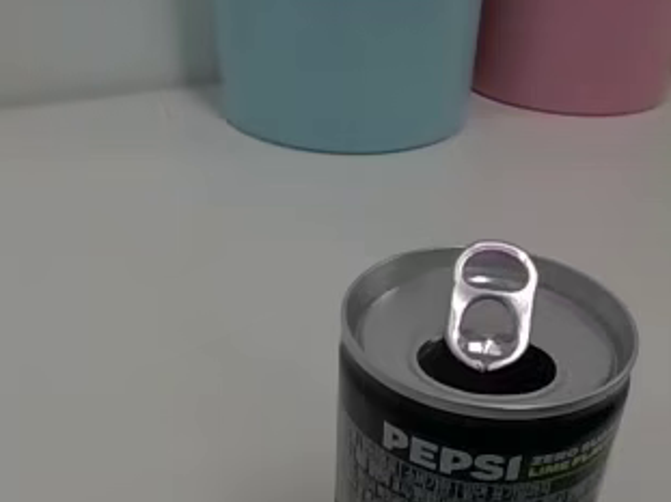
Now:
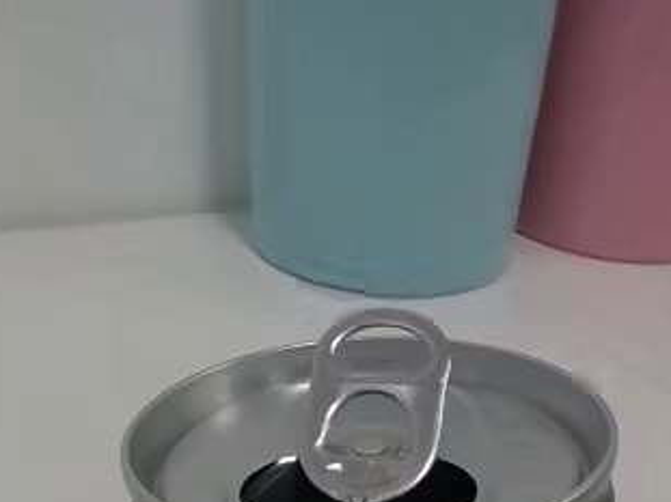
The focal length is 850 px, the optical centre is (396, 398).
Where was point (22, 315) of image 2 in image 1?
[15, 187]
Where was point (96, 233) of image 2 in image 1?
[74, 113]
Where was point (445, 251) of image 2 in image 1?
[403, 109]
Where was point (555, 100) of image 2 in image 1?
out of view
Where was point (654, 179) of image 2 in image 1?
[602, 33]
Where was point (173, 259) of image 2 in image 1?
[150, 133]
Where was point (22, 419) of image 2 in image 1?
[26, 272]
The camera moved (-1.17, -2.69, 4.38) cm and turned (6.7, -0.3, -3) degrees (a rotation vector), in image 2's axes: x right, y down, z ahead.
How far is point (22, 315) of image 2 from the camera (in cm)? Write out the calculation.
Match in image 1: (15, 187)
Lens distortion: small
Without the rotation = (15, 187) rotated by (-6.7, 0.3, 3) degrees = (38, 271)
Disparity in y = 271 - 315 = -44 px
Pixels from centre = 271 - 398 = -127 px
Depth = (focal length * move down - pixels from centre * move ahead) / disparity = (850 * (-2.69) - (-127) * 4.38) / (-44) = (-2286.5 - (-556.26)) / (-44) = -1730.24 / (-44) = 39.3 cm
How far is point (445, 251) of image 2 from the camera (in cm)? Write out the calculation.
Match in image 1: (403, 109)
Lens distortion: small
Without the rotation = (403, 109) rotated by (-6.7, 0.3, 3) degrees = (419, 217)
Disparity in y = 217 - 251 = -34 px
Pixels from centre = 217 - 398 = -181 px
Depth = (focal length * move down - pixels from centre * move ahead) / disparity = (850 * (-2.69) - (-181) * 4.38) / (-34) = (-2286.5 - (-792.78)) / (-34) = -1493.72 / (-34) = 43.9 cm
